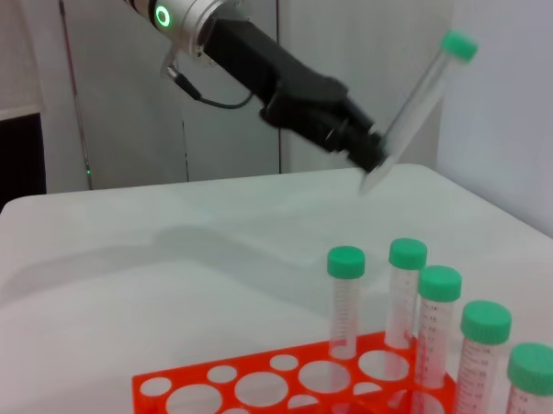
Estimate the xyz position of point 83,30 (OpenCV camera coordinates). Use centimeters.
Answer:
(-60.2, -55.0, 175.6)

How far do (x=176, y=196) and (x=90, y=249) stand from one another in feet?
0.57

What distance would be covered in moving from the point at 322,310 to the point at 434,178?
0.43 meters

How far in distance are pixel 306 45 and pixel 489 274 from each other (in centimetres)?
117.2

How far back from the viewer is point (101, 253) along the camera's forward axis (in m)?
0.59

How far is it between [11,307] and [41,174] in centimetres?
87.4

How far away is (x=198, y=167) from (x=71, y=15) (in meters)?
0.63

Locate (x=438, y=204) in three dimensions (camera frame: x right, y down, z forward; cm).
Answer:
(22.0, -0.4, 75.5)

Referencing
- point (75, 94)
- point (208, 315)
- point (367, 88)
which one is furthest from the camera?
point (75, 94)

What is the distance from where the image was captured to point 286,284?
54.5 centimetres

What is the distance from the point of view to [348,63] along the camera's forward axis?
1.35m

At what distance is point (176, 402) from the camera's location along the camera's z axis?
1.248 feet

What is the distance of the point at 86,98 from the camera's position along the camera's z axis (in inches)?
72.79

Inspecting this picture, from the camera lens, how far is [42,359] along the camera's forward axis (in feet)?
1.41

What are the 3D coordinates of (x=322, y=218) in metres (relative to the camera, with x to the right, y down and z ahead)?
(0.059, 0.015, 0.700)

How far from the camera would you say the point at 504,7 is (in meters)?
0.70

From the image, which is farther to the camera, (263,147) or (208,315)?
(263,147)

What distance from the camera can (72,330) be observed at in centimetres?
46.7

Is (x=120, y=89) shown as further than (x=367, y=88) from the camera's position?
Yes

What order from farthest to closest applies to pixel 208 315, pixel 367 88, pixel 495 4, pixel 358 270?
1. pixel 367 88
2. pixel 495 4
3. pixel 208 315
4. pixel 358 270

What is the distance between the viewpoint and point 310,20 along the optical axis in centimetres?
155.3

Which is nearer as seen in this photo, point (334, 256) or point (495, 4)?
point (334, 256)

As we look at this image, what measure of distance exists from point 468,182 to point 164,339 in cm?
54.4
